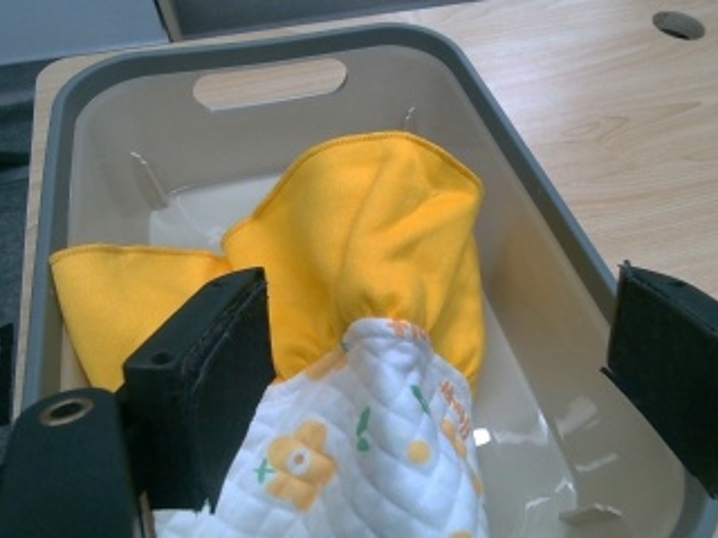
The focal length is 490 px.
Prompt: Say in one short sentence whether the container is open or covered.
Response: The container is open at the top.

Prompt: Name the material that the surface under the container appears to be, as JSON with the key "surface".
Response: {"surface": "light wood grain"}

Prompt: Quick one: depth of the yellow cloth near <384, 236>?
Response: Approximately 17.1 cm.

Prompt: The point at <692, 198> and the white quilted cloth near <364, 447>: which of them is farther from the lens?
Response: The point at <692, 198>.

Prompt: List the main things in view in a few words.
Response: plastic bin, yellow and white fabric, black gripper jaws, wooden table

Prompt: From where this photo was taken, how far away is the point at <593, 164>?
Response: Approximately 33.1 cm.

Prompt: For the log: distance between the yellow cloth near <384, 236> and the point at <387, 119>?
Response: Approximately 14.9 cm.

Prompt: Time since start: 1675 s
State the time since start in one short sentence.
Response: The time since start is 1675 s.

